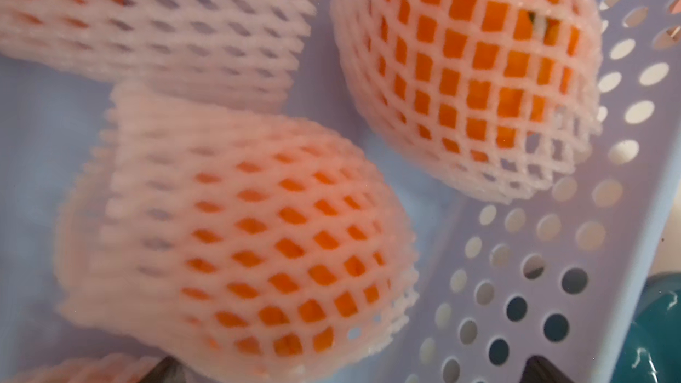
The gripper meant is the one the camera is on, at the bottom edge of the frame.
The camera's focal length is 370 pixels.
**Left/right offset of the lilac perforated basket @ x=507, y=303 with respect to the end effector?
[1] left 55 mm
[2] right 55 mm**
[2] right 55 mm

**How far does the hand need to go straight ahead to be even with the lilac perforated basket @ x=507, y=303?
[1] 34 mm
[2] 17 mm
[3] 66 mm**
[1] 34 mm

